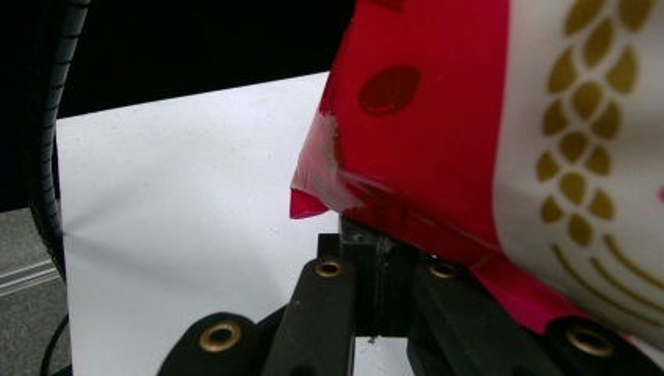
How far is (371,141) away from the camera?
2.95 inches

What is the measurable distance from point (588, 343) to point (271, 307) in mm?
147

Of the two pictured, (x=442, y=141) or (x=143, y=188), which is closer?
(x=442, y=141)

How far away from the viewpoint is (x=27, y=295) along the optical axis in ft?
2.982

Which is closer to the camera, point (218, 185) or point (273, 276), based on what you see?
point (273, 276)

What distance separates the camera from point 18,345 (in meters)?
0.811

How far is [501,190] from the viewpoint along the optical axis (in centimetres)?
6.2

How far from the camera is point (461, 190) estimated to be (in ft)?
0.227

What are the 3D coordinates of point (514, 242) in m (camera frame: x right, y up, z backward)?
(0.037, -0.011, -0.069)

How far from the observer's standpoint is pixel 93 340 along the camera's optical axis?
0.540ft

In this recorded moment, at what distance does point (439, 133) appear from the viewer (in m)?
0.066

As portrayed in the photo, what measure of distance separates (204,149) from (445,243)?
266 mm

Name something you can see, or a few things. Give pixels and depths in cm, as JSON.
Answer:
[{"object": "bag", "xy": [437, 124], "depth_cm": 6.5}]

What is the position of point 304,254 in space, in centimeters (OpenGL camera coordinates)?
(-1.6, -4.0, -20.5)

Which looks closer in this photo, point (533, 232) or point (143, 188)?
point (533, 232)

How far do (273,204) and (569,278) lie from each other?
19.9cm

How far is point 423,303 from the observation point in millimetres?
67

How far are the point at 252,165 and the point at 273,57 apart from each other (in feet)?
1.204
